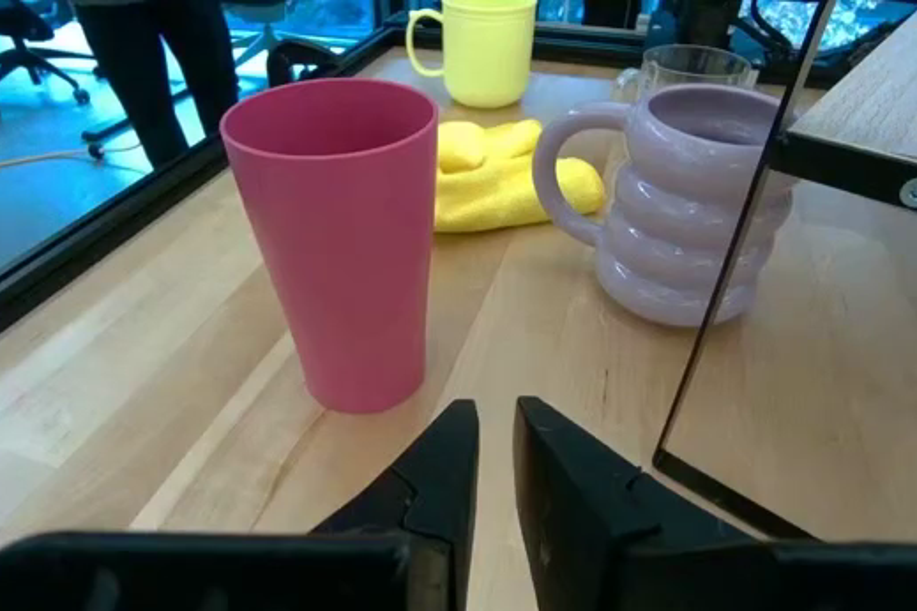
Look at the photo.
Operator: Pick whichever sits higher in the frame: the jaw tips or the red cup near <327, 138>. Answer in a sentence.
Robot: The red cup near <327, 138> is higher in the frame.
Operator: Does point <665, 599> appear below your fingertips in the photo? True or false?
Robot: True.
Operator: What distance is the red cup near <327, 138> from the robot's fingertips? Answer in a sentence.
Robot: The straight-line distance between the gripper tips and the red cup is 170 millimetres.
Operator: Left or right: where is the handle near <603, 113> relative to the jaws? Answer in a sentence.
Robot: From the hand's current position, the handle near <603, 113> is to the right.
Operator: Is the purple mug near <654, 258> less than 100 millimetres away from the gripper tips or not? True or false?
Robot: False.
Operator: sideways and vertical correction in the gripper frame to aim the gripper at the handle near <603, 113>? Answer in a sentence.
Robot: The in-plane displacement from the gripper axis to the handle near <603, 113> amounts to 69 millimetres to the right and 57 millimetres up.
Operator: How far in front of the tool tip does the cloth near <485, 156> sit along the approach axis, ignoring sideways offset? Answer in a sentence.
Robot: The forward offset of the cloth near <485, 156> from the gripper's fingertips along the approach axis is 352 millimetres.
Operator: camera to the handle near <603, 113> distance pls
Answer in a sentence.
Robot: By my estimate, the handle near <603, 113> is 290 millimetres from the camera.
